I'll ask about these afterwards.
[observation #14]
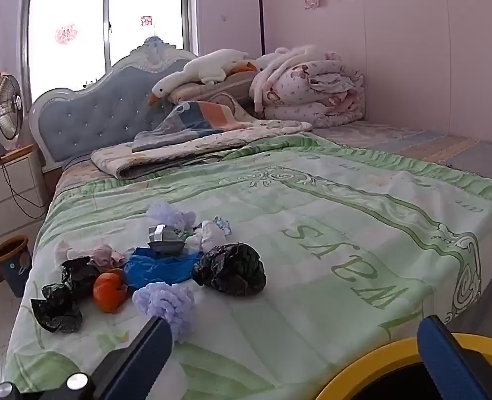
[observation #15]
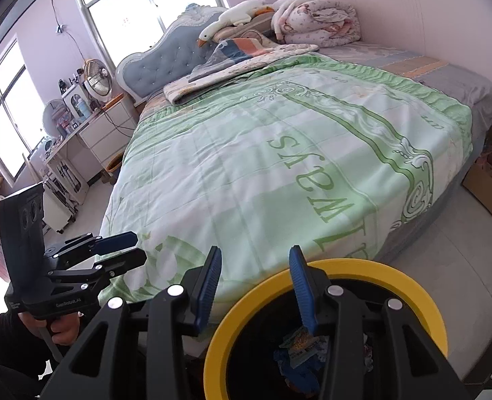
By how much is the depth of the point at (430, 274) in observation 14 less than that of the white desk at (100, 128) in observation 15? 1.26 m.
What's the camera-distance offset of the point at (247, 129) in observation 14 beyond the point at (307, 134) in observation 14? ~0.21 m.
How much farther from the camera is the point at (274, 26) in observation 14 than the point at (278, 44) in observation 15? 1.14 m.
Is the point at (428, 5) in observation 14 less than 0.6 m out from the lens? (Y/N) N.
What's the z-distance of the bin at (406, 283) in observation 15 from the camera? ~0.16 m.
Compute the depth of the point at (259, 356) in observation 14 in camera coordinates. ~0.26 m.
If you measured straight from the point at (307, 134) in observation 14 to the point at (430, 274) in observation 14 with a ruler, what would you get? ~1.02 m.
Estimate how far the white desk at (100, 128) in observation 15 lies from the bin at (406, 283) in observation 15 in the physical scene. ~2.30 m.
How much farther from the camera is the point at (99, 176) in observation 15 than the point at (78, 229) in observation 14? 1.65 m.
